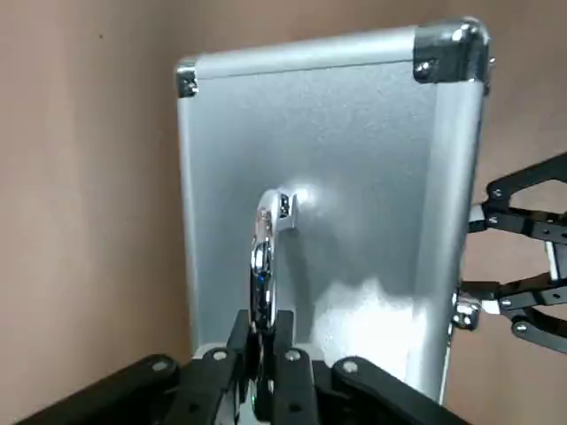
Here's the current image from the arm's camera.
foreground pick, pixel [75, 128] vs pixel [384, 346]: pixel [384, 346]
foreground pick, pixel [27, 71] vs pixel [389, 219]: pixel [389, 219]
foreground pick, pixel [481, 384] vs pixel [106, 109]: pixel [106, 109]
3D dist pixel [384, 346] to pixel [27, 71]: 0.41 m
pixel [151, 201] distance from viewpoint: 0.37 m
